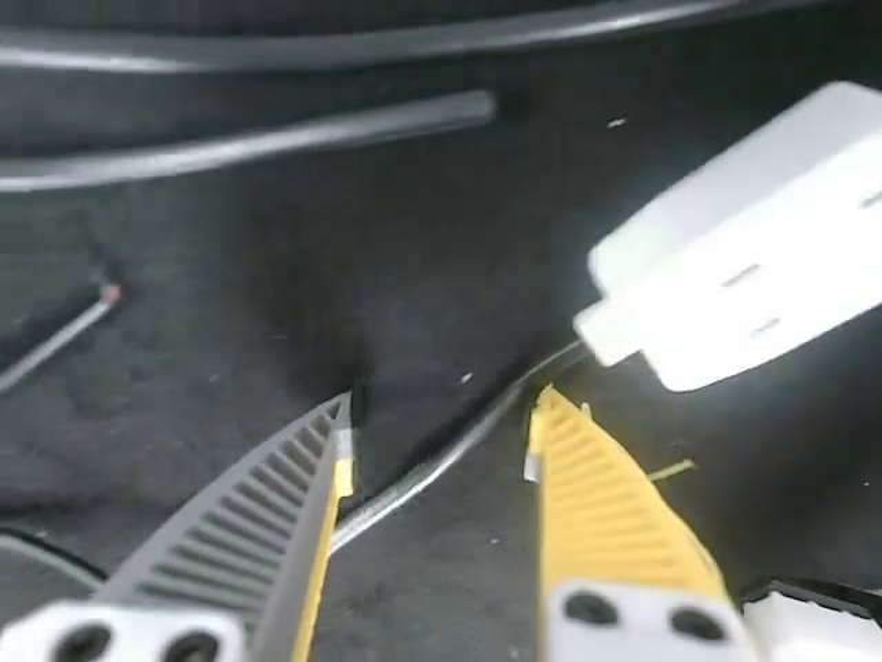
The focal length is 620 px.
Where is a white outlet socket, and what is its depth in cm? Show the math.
Position in the image: (751, 283)
Edge pixels: (699, 169), (812, 338)
Span in the image = sqrt((812 - 699)**2 + (338 - 169)**2) = 203 px
Actual span ~ 3.5 cm
Distance = focal length * actual span / span in the image = 620 * 3.5 / 203 = 10.7 cm
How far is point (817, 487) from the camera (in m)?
0.16
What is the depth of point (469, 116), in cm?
10.6
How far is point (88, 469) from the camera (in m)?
0.14
